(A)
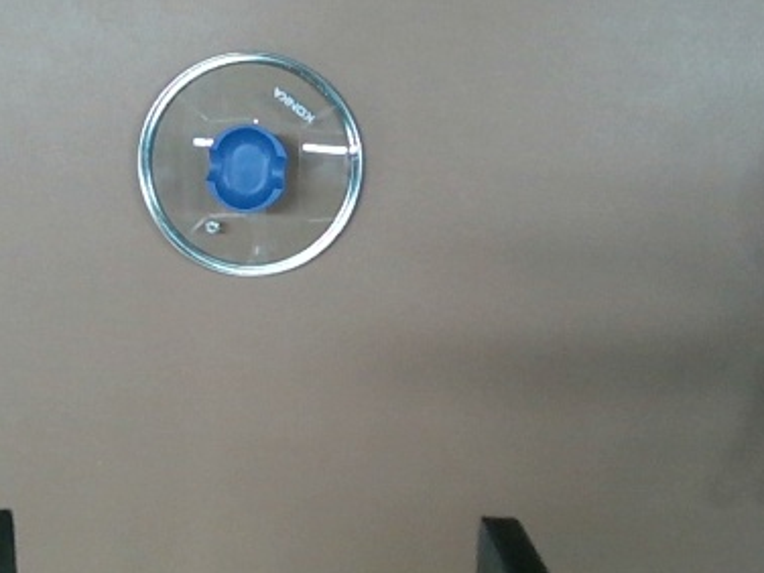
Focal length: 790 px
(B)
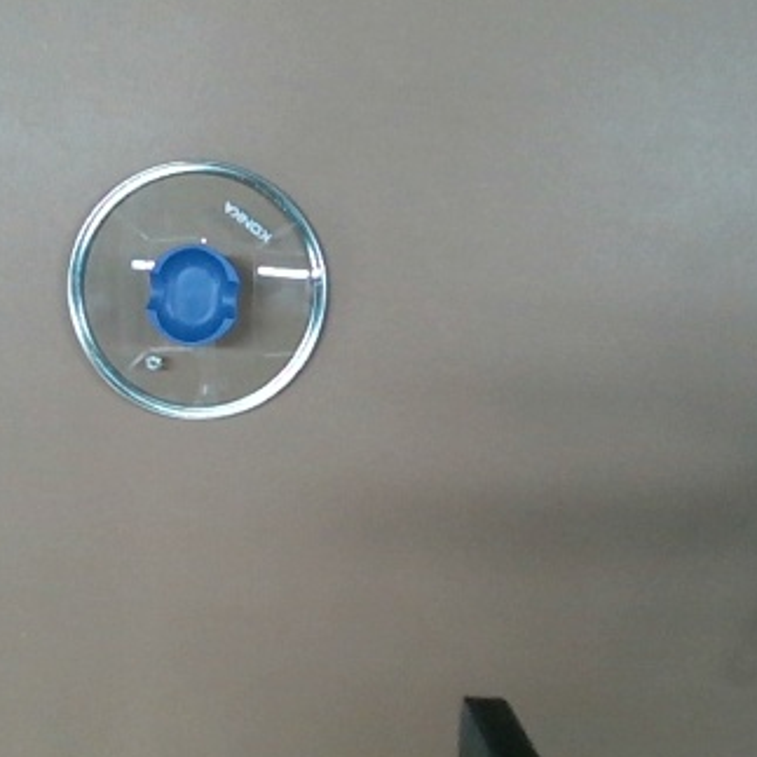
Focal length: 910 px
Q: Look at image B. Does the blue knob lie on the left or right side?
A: Left.
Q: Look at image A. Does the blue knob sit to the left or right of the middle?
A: Left.
